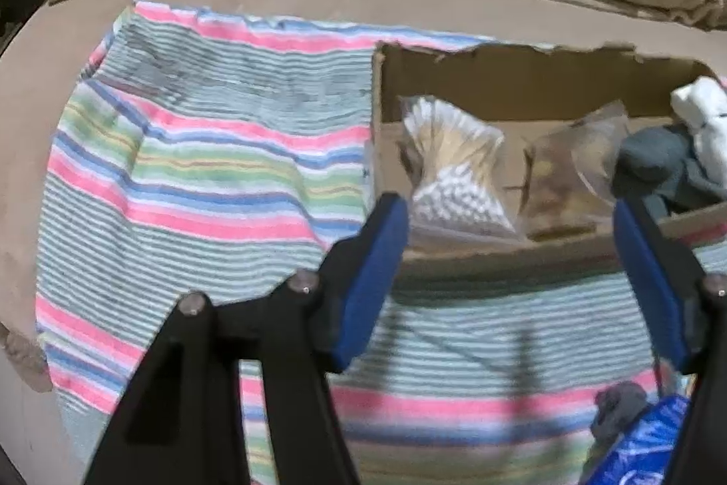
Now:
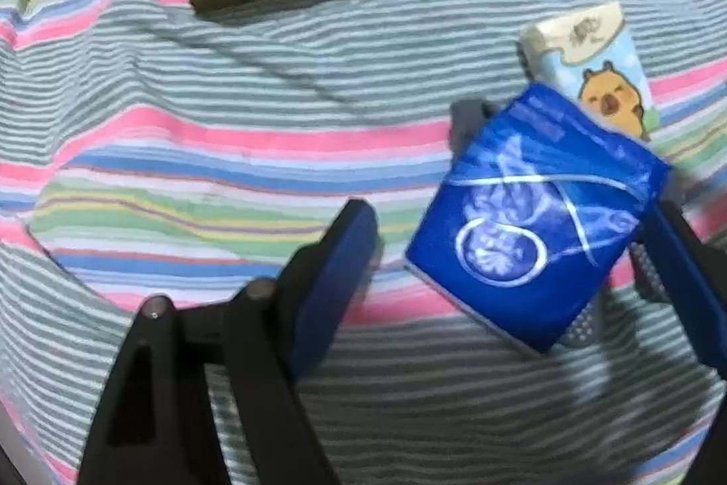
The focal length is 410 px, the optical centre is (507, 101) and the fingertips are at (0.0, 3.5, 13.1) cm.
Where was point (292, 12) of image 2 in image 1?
[480, 302]
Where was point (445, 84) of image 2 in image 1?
[598, 364]
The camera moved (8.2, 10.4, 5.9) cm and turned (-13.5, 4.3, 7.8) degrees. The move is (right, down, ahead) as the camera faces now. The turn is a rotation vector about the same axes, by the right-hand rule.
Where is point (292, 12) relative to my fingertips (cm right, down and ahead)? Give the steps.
Match in image 1: (480, 302)
Lens distortion: too large to triangulate
Estimated depth ~ 16.7 cm
Right of the camera ~ -9.9 cm
Down from the camera ~ -4.1 cm
From the fingertips = (right, down, depth) - fingertips = (-9.9, -4.1, 16.7) - (0.0, 3.5, 13.1) = (-9.9, -7.6, 3.6) cm
If I closed now, would that point be between the fingertips? no
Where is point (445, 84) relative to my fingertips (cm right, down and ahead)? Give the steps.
Match in image 1: (598, 364)
Lens distortion: too large to triangulate
Estimated depth ~ 17.5 cm
Right of the camera = (x - centre x) * depth / focal length = (445 - 507) * 17.5 / 410 = -2.6 cm
Down from the camera = (y - centre y) * depth / focal length = (84 - 101) * 17.5 / 410 = -0.7 cm
From the fingertips = (right, down, depth) - fingertips = (-2.6, -0.7, 17.5) - (0.0, 3.5, 13.1) = (-2.6, -4.2, 4.4) cm
If I closed now, would that point be between the fingertips? no
